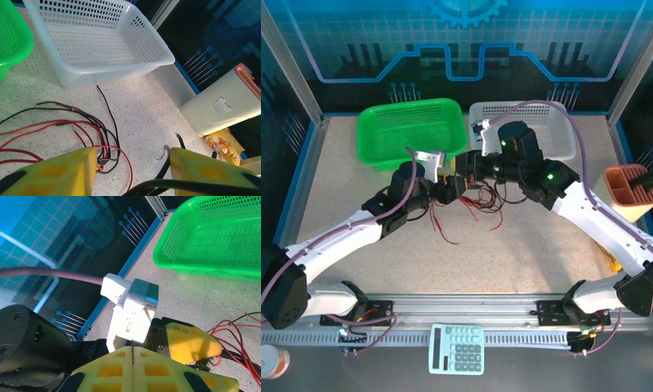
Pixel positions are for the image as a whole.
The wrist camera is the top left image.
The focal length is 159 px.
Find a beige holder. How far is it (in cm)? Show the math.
Position in the image: (220, 106)
Edge pixels: (194, 129), (255, 84)
Size in pixels = √((255 − 194)² + (129 − 84)²) = 76 px
True size ≈ 20.5 cm
Distance = focal length × true size ÷ size in pixels = 159 × 20.5 ÷ 76 = 42.9 cm
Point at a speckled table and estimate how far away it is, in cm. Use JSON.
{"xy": [155, 106], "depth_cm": 47.1}
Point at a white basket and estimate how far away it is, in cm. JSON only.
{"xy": [122, 67], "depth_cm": 31.6}
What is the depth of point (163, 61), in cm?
41.8
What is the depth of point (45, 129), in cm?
28.1
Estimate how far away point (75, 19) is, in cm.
44.8
